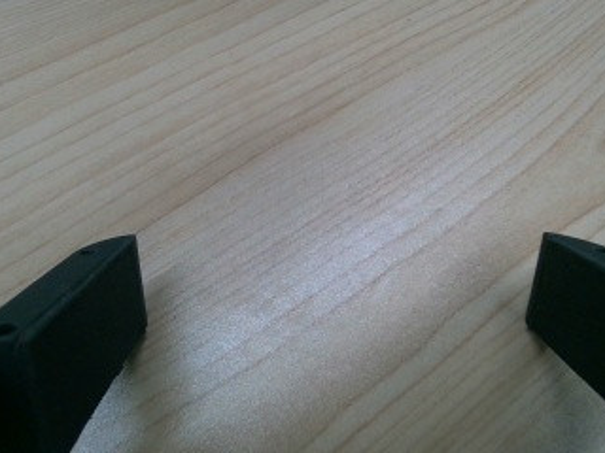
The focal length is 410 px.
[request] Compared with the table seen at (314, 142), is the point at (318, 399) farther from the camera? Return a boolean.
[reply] False
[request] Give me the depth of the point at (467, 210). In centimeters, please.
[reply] Close to 13.0 centimeters.
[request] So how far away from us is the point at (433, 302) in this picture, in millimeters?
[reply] About 116 millimeters from the camera.
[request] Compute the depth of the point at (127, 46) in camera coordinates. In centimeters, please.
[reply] Close to 16.0 centimeters.
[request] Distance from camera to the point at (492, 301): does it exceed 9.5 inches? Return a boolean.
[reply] False
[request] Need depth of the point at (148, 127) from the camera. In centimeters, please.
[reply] About 14.1 centimeters from the camera.
